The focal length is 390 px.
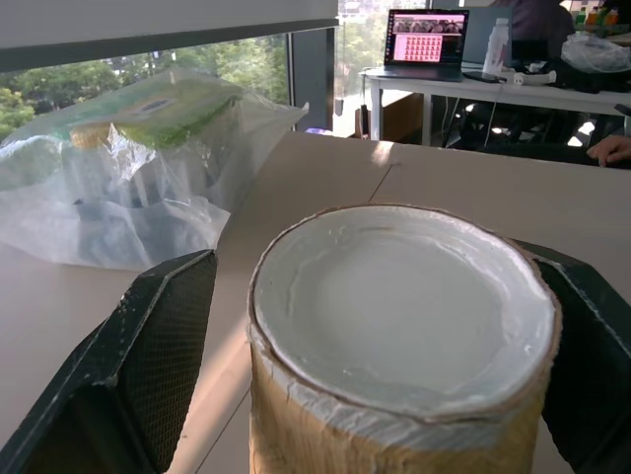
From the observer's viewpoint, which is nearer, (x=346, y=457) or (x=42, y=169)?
(x=346, y=457)

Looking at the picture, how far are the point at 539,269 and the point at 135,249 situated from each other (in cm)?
35.2

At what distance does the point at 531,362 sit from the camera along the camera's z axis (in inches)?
2.29

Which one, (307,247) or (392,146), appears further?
(392,146)

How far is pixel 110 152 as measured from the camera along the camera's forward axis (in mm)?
316

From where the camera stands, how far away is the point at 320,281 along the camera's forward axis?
7.5 cm

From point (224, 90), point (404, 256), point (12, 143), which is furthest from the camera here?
point (224, 90)

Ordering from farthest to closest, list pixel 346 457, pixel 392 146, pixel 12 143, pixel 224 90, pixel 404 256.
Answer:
pixel 392 146 > pixel 224 90 > pixel 12 143 > pixel 404 256 > pixel 346 457

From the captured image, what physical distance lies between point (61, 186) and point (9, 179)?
45 millimetres

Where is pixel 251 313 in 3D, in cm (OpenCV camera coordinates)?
(-1.1, 1.3, 6.8)

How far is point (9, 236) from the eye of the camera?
37.1 cm

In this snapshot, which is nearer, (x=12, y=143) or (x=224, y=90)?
(x=12, y=143)

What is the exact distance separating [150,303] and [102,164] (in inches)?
12.05

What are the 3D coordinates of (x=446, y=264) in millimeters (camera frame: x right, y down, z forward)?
(25, 5, 76)

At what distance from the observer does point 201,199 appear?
0.342 m

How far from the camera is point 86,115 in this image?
34.3 centimetres

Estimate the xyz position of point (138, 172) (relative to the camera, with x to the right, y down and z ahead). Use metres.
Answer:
(-0.147, -0.056, 0.318)

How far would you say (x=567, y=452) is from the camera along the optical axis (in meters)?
0.066

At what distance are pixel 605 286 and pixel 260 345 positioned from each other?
0.058 m

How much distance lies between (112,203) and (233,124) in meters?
0.162

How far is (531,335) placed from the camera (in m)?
0.062

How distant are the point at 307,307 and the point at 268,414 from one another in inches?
0.75

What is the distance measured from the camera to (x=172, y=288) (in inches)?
2.78
